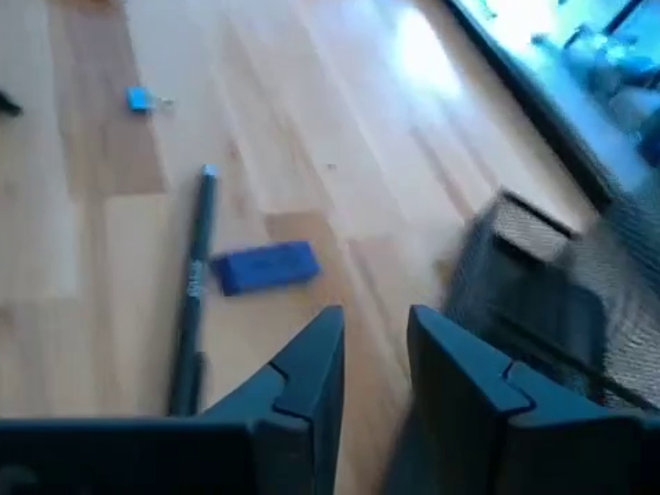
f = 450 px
Next: the surface at column 251, row 179 or the surface at column 93, row 345, which is closer to the camera? -> the surface at column 93, row 345
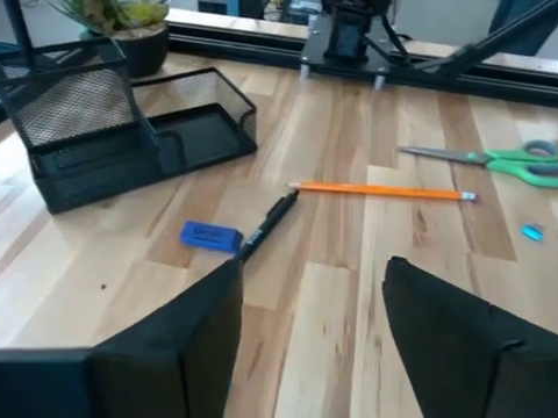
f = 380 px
Next: the surface at column 217, row 216 or the surface at column 471, row 146, which is closer to the camera? -> the surface at column 217, row 216
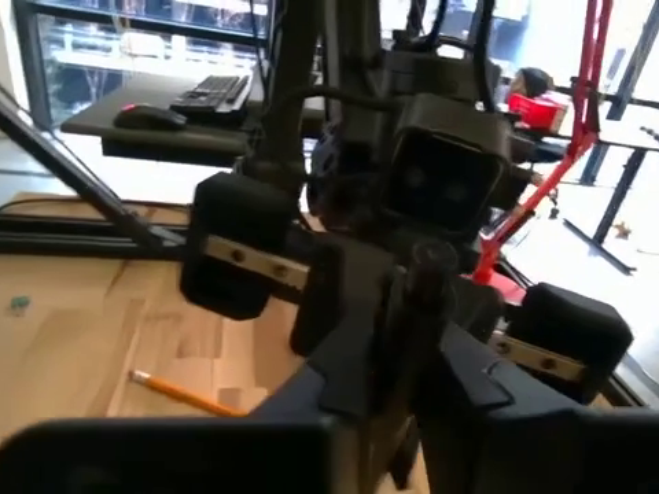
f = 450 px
Next: the surface at column 553, row 37 or the surface at column 15, row 350, which is closer to the camera? -> the surface at column 15, row 350
